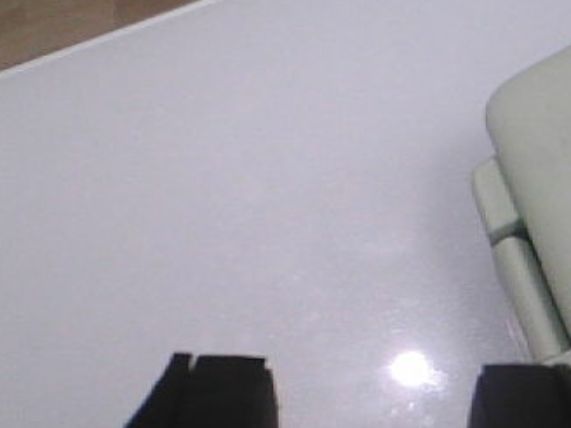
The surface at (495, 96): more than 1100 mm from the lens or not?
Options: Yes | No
No
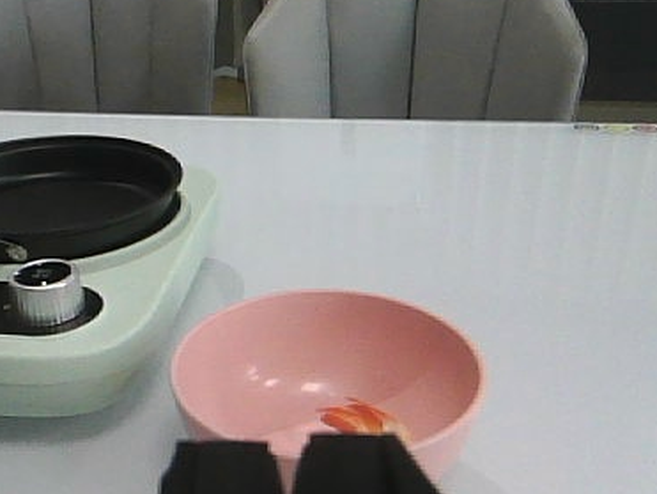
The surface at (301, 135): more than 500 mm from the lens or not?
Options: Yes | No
Yes
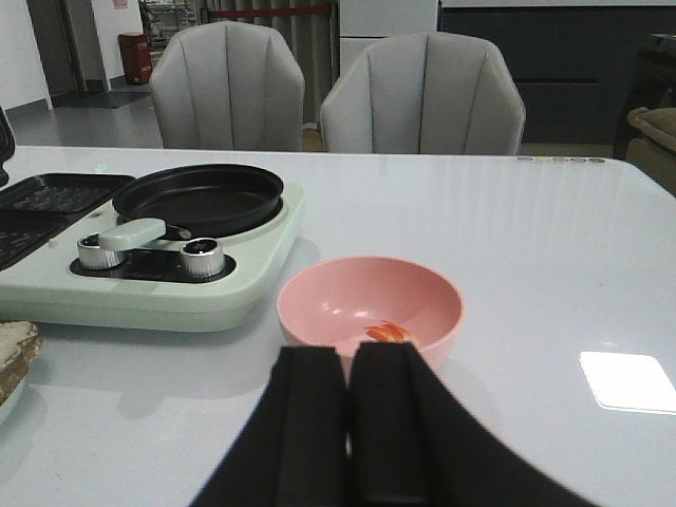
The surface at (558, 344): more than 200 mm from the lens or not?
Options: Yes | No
Yes
